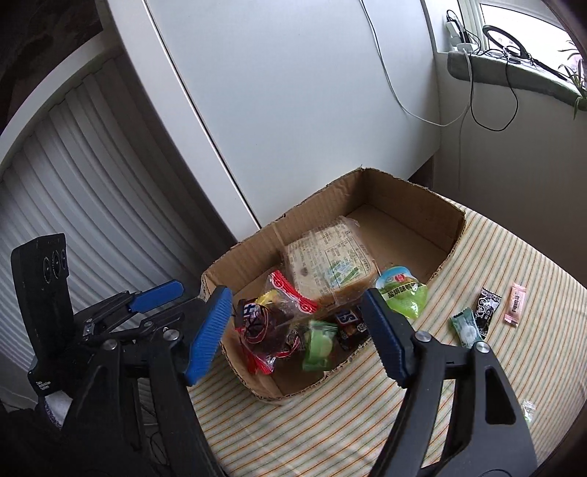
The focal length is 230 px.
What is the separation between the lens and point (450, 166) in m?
0.574

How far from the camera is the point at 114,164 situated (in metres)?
0.269

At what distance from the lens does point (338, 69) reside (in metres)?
0.281

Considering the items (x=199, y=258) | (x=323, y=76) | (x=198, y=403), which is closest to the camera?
(x=198, y=403)

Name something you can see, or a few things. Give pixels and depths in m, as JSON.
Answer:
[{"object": "red-edged bag", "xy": [272, 316], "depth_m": 0.164}, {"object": "open cardboard box", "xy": [411, 191], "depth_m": 0.242}, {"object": "white cabinet", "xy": [294, 110], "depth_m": 0.279}, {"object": "wrapped bread pack", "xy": [327, 264], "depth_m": 0.209}, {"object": "green candy", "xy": [317, 345], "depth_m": 0.163}, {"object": "green jelly cup", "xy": [404, 294], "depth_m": 0.151}]

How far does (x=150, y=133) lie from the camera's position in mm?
281

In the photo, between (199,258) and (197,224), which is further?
(199,258)

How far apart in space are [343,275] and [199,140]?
20.7cm

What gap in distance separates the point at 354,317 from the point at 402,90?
1.510 ft

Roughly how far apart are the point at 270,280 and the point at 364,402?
0.465 ft

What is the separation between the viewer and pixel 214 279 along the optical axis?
0.251m

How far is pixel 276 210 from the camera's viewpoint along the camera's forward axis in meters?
0.339

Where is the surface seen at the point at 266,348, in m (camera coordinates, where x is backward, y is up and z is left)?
(-0.168, -0.096, 0.023)

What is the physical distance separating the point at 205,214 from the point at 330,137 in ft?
0.856

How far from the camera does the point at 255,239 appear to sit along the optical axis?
0.262 metres

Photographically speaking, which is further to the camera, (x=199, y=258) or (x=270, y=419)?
(x=199, y=258)

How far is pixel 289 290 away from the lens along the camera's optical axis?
17.9 centimetres

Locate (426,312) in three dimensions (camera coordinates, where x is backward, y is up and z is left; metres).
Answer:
(-0.192, -0.082, -0.133)
